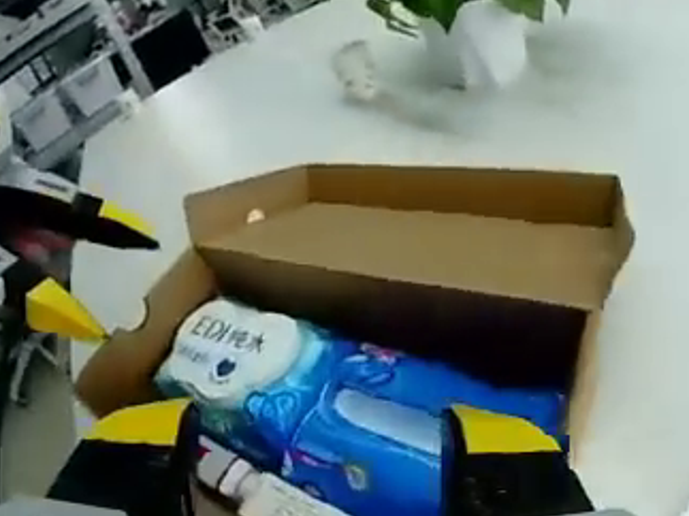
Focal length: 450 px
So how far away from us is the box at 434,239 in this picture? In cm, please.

31.1 centimetres.

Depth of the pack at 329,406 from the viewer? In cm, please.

23.6 centimetres.

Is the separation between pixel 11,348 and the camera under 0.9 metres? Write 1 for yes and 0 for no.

0

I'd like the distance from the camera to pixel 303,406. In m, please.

0.242 metres.

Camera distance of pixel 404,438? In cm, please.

20.4 centimetres.

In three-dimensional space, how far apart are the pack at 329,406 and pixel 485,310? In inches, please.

3.8 inches.

